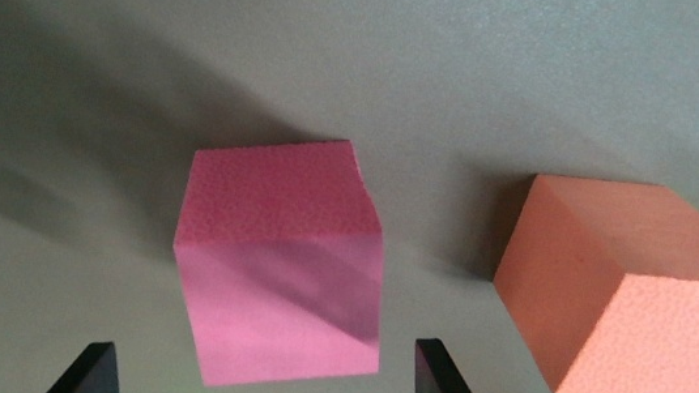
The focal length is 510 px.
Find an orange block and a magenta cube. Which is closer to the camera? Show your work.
Orange block: at (606, 272), depth ≈ 16.1 cm
Magenta cube: at (278, 242), depth ≈ 13.6 cm
Comparison: 13.6 < 16.1
Answer: magenta cube
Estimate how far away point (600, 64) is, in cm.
18.2
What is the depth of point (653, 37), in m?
0.18
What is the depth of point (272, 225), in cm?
14.1
